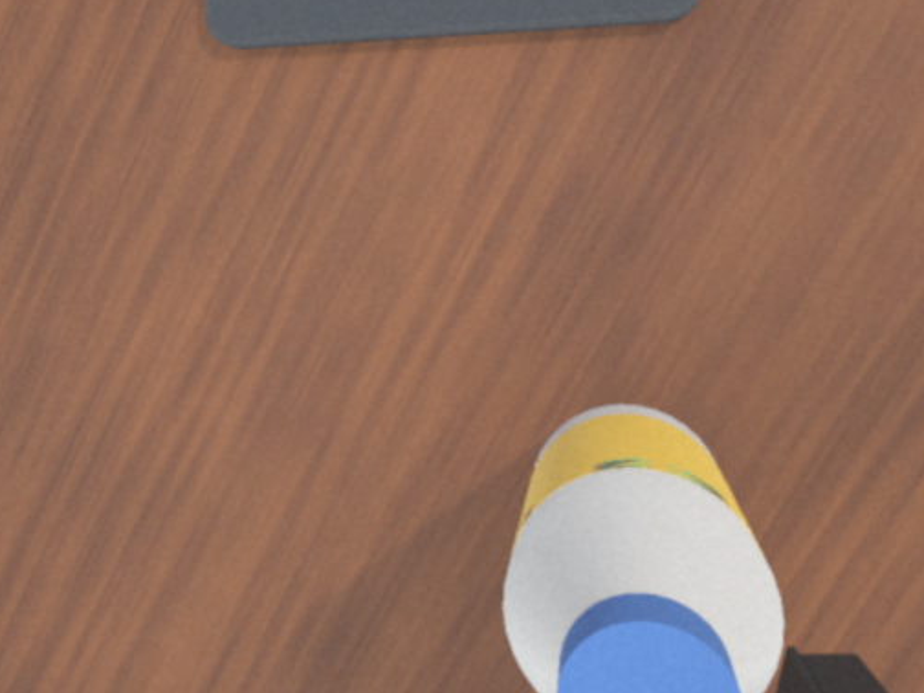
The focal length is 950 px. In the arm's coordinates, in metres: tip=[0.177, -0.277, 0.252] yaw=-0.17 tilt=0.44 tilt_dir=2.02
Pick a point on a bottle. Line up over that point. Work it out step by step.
Bottle: at (638, 578)
Where the gripper would land: (507, 390)
Gap right in the picture ~ 0.034 m
Gap up in the picture ~ -0.014 m
Picture right, in the arm's axes = (cos(yaw), sin(yaw)) = (cos(-0.17), sin(-0.17)) = (0.986, -0.169)
Picture up, in the arm's axes = (-sin(yaw), cos(yaw)) = (0.169, 0.986)
Move = gap right * picture right + gap up * picture up = 0.034 * (0.986, -0.169) + (-0.014) * (0.169, 0.986) = (0.031, -0.020) m
Target = tip + move = (0.177, -0.277) + (0.031, -0.020) = (0.208, -0.297) m
Distance to move = sqrt(0.031**2 + (-0.020)**2) = 0.037 m
Lined up before moving (within 0.02 m)? 0.037 >= 0.02, so no
